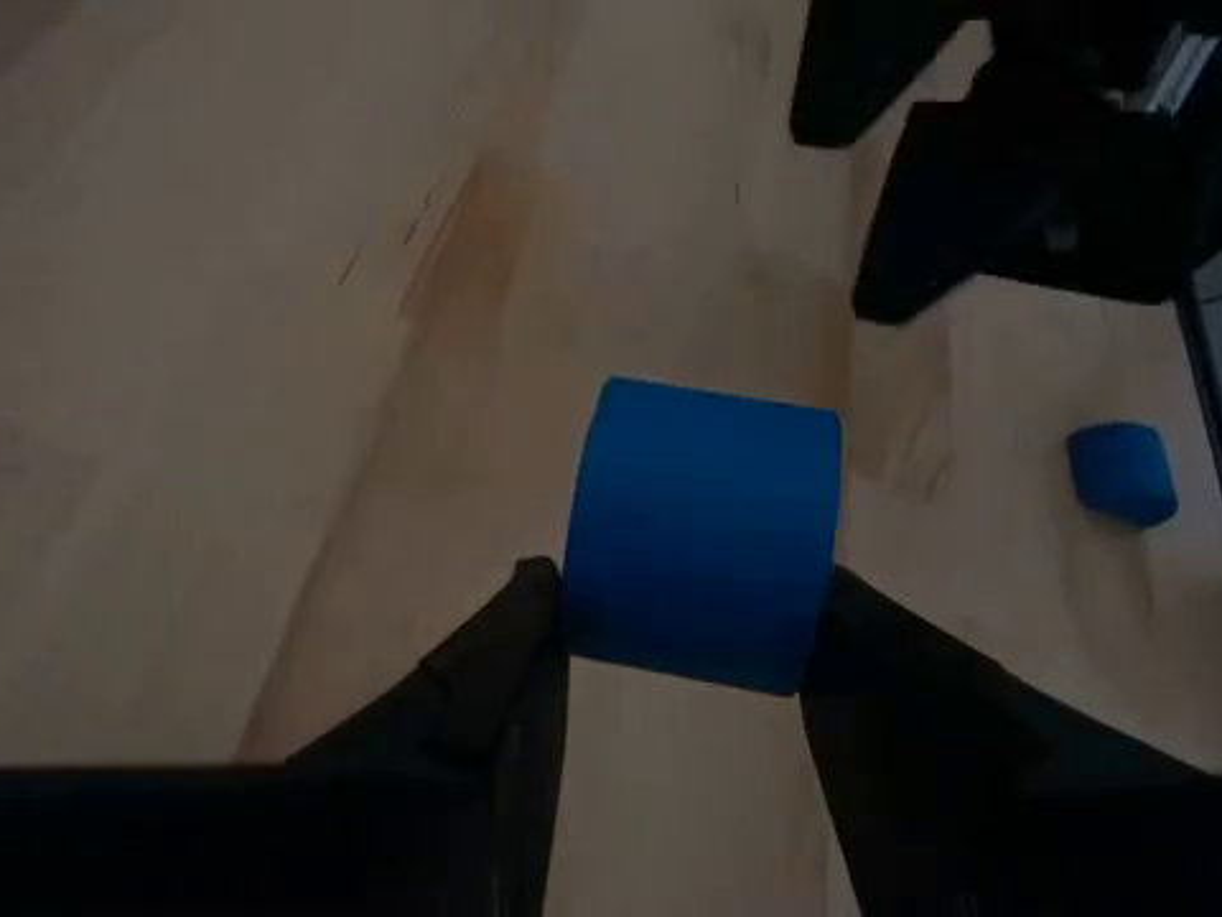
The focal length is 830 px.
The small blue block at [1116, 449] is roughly 3.2 centimeters across.
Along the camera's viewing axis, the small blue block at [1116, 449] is 30.0 centimeters out.
